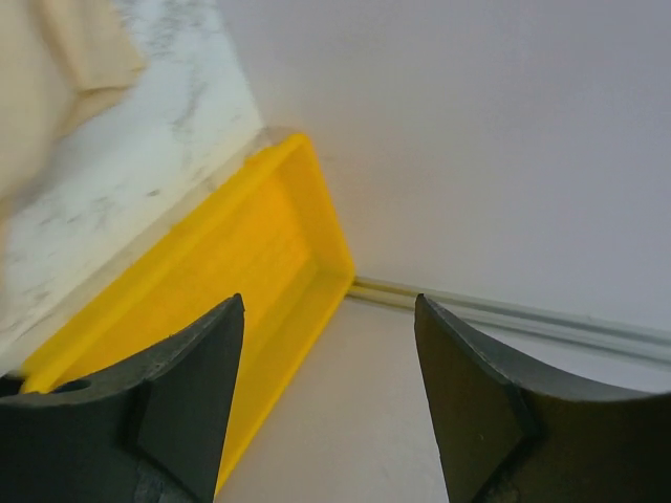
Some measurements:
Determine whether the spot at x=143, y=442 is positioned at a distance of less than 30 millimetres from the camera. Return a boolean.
False

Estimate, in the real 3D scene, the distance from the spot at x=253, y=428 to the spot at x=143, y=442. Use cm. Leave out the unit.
44.0

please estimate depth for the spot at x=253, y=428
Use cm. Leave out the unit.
47.2

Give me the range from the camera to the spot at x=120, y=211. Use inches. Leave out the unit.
14.7

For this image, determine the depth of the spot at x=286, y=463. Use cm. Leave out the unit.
46.2

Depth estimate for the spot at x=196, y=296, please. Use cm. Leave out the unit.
45.5

